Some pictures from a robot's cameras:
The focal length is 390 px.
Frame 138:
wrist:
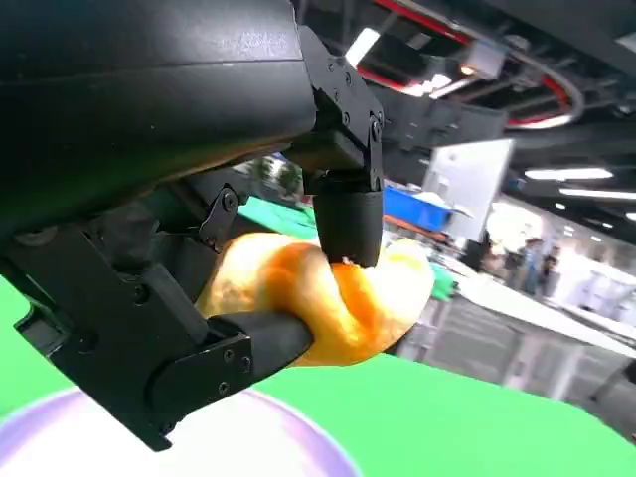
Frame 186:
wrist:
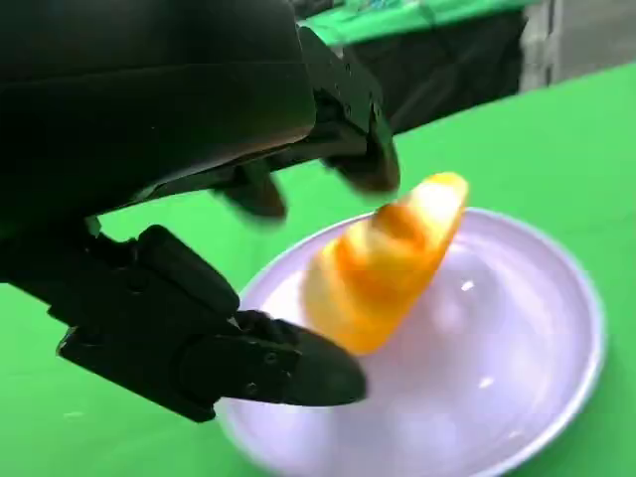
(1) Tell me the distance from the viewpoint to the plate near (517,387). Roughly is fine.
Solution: 17 centimeters.
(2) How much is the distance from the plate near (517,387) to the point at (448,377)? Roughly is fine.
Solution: 3 centimeters.
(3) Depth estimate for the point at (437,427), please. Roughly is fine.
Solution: 17 centimeters.
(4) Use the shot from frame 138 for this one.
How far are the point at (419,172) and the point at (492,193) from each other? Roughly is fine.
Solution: 113 centimeters.
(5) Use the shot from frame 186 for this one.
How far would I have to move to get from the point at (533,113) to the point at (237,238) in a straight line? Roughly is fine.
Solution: 33 centimeters.
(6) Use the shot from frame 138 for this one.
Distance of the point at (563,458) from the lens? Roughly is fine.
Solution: 40 centimeters.
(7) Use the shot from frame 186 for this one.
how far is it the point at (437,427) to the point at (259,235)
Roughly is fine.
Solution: 24 centimeters.
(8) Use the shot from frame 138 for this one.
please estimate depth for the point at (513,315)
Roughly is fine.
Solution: 109 centimeters.
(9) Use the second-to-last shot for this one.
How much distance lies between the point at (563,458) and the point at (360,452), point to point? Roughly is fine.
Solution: 25 centimeters.
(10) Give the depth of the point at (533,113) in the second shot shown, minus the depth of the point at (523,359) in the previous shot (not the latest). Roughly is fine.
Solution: -76 centimeters.
